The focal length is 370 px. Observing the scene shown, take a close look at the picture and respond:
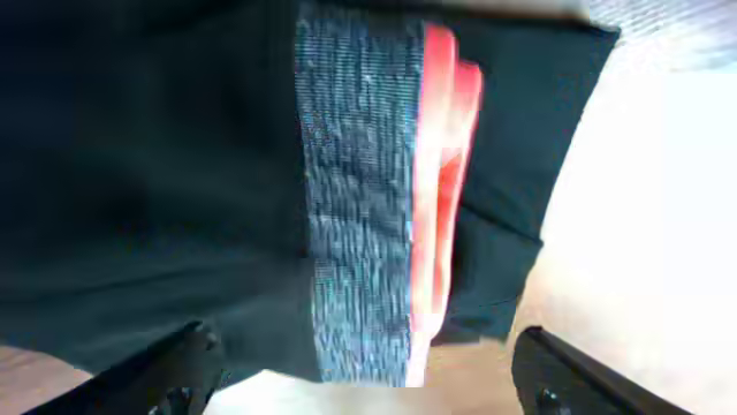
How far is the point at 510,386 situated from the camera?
0.854 feet

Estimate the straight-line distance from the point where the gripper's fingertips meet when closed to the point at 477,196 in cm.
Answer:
10.7

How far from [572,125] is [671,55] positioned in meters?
0.042

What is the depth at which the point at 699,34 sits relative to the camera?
142mm

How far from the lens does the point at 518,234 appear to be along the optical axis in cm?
18.9

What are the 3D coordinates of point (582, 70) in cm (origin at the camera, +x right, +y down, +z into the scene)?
(8.7, -5.4, 14.8)

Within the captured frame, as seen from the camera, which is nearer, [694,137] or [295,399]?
[694,137]

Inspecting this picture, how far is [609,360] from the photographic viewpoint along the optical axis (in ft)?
0.809

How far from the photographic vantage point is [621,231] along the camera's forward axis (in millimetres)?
191

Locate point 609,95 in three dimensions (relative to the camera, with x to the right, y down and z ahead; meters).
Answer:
(0.101, -0.046, 0.154)

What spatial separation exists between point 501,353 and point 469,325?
42 mm

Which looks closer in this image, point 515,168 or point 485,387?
point 515,168

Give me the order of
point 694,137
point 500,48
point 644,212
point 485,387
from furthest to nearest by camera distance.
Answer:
1. point 485,387
2. point 644,212
3. point 694,137
4. point 500,48

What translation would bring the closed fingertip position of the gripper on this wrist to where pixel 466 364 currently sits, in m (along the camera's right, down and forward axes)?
(0.068, 0.070, 0.152)

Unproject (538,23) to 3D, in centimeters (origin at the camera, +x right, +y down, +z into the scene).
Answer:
(6.5, -6.9, 13.9)

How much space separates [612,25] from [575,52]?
16 millimetres

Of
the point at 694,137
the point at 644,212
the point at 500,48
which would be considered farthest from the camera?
the point at 644,212

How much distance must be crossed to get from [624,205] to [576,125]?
0.055 m

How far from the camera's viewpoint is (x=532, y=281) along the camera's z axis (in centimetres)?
20.9

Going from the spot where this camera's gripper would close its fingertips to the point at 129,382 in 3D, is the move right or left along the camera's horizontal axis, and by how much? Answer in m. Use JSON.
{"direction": "left", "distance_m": 0.040}

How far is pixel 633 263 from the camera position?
202 millimetres

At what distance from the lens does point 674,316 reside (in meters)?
0.225

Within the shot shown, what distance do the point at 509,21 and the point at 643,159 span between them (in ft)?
0.304

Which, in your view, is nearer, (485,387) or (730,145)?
(730,145)

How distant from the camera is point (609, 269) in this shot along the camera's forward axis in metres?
0.205

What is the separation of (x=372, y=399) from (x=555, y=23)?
252 mm

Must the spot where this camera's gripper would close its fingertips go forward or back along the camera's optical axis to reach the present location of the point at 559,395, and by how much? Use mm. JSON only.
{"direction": "back", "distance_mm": 19}
